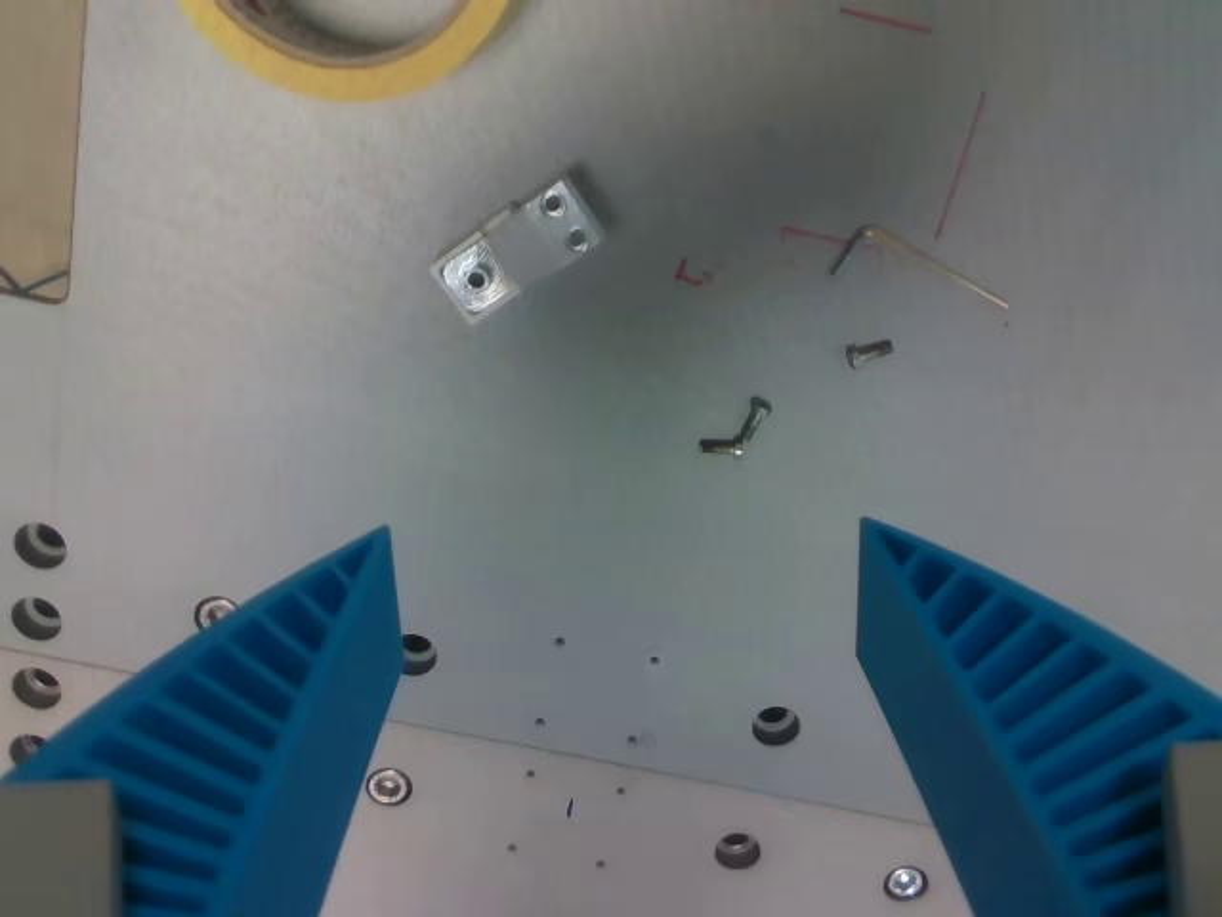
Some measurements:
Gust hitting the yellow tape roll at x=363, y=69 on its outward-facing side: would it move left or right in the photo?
Right

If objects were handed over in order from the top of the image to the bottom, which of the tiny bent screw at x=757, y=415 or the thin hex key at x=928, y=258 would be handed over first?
The thin hex key

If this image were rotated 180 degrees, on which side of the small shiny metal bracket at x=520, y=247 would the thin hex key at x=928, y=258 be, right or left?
Left

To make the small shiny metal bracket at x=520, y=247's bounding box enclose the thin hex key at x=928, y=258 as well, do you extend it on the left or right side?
Right

